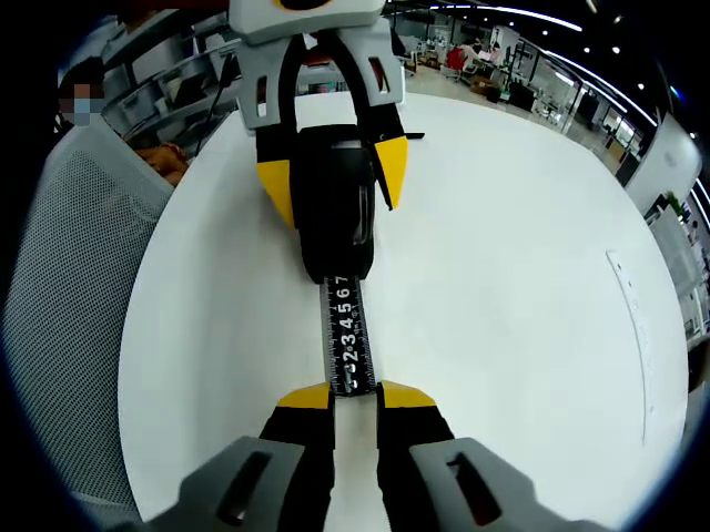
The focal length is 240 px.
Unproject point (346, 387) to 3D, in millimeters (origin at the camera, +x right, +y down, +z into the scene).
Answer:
(-7, 60, 115)

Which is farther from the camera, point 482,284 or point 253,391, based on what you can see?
point 482,284

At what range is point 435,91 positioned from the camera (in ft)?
8.353

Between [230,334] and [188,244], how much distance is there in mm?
107

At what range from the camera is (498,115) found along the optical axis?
1.259ft

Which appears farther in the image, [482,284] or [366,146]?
[482,284]

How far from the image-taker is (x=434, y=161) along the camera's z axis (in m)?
0.238

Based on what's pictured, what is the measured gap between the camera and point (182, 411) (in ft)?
0.345

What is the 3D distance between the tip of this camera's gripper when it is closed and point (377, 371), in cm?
0.9

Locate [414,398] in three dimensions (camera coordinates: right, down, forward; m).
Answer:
(0.022, 0.050, 0.084)

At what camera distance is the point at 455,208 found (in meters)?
0.198

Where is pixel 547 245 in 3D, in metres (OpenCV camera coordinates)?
(0.194, -0.030, 0.183)

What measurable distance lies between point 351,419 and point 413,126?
0.355 meters

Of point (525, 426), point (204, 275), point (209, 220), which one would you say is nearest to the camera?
point (525, 426)

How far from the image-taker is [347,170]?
10.8 cm

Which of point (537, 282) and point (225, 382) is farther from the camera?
point (537, 282)

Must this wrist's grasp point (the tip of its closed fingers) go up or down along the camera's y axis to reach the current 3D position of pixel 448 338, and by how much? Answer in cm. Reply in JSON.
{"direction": "up", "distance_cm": 2.0}

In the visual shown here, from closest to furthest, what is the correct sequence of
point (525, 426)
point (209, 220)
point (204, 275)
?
point (525, 426)
point (204, 275)
point (209, 220)

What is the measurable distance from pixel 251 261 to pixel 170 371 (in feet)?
0.359

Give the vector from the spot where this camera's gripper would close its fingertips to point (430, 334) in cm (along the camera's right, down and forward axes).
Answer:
(4.2, -2.4, 1.5)

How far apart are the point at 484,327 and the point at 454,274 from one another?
4.5 centimetres

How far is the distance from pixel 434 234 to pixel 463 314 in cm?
6.9

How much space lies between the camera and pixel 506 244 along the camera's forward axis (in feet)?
0.591

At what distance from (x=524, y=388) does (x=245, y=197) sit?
0.288 m

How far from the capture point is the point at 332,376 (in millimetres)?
117

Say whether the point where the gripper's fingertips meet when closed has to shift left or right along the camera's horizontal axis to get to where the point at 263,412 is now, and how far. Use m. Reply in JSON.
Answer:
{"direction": "left", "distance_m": 0.061}

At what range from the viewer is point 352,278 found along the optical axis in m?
0.147
